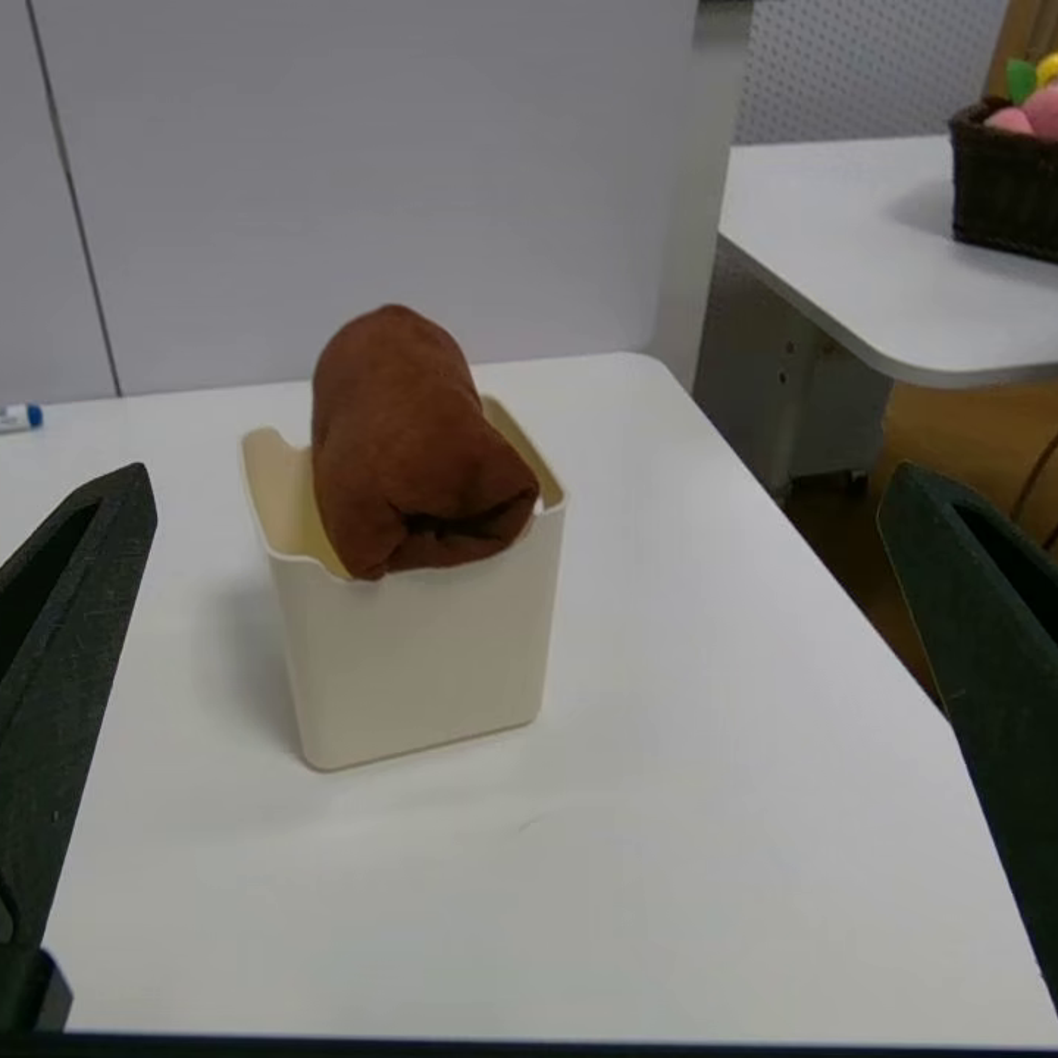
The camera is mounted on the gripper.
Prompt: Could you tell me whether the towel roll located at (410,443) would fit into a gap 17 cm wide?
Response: Yes

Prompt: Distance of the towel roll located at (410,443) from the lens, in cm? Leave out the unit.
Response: 33.0

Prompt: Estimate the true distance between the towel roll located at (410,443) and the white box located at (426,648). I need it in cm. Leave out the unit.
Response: 9.2

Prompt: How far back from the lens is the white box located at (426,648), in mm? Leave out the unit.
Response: 379

